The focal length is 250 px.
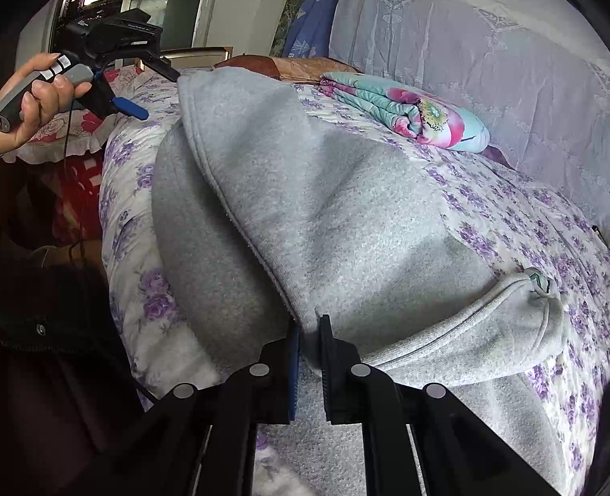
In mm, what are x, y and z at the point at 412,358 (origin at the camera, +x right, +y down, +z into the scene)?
(63, 64, 123)

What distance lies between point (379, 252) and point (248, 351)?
0.10 metres

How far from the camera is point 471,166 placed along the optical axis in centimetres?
52.8

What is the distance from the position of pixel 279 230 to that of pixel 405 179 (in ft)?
0.39

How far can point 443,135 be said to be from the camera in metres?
0.47

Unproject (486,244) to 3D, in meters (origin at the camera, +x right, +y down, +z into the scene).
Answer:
(0.244, -0.008, 0.266)

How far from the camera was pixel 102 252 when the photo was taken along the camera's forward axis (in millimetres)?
190

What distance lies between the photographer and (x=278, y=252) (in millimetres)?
133

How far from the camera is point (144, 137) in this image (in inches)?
10.05

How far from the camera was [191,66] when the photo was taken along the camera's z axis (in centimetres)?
113.1

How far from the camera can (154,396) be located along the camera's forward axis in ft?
0.32

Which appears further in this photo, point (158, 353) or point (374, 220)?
point (374, 220)

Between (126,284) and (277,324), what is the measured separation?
11.7cm

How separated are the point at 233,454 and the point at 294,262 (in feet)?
0.33

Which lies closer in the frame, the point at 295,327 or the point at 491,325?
the point at 295,327

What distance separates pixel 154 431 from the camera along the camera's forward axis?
0.04 metres

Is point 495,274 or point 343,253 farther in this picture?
point 495,274
